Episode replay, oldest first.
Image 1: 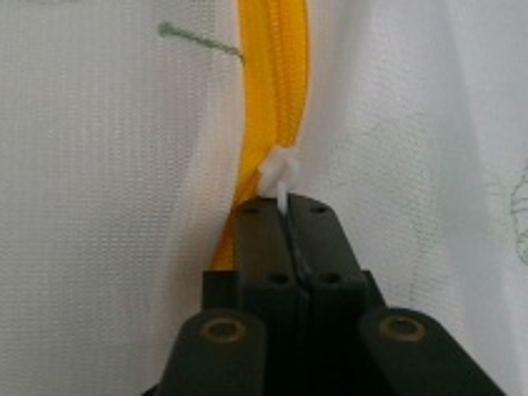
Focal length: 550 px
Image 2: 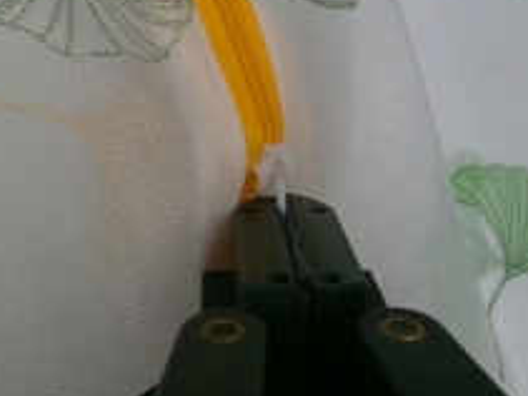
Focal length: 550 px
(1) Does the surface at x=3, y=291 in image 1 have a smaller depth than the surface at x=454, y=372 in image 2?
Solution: no
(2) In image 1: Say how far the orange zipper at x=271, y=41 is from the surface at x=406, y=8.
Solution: 5.7 cm
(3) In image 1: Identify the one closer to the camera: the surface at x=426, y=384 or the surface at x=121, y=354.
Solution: the surface at x=426, y=384
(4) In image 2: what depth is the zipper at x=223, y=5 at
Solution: 11.2 cm
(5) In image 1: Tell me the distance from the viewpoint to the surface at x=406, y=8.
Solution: 14.8 cm
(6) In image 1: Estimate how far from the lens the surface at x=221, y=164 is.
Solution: 10.6 cm
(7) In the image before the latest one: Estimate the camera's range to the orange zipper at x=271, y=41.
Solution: 10.9 cm
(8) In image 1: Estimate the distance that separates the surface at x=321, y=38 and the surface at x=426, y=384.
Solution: 9.5 cm
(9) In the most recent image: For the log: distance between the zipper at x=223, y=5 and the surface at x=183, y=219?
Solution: 4.5 cm
